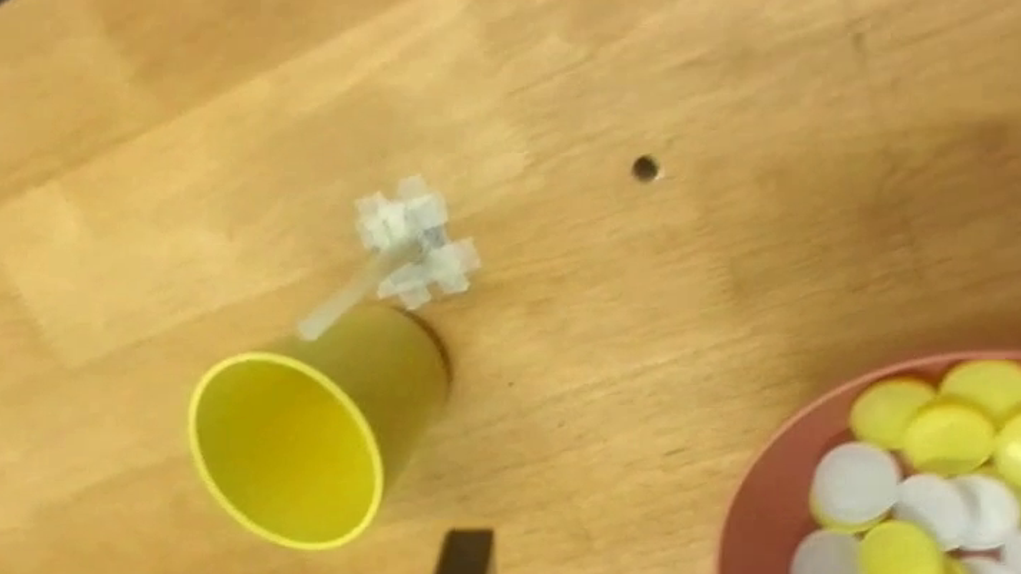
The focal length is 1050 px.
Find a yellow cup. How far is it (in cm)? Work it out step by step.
Position in the image: (312, 477)
Edges: (205, 482), (446, 387)
Apparent size = √((446 - 205)² + (482 - 387)²) = 259 px
True size ≈ 9.8 cm
Depth = focal length · true size / apparent size = 1050 · 9.8 / 259 = 39.7 cm
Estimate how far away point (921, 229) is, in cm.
35.4
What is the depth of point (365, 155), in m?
0.406
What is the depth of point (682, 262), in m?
0.386
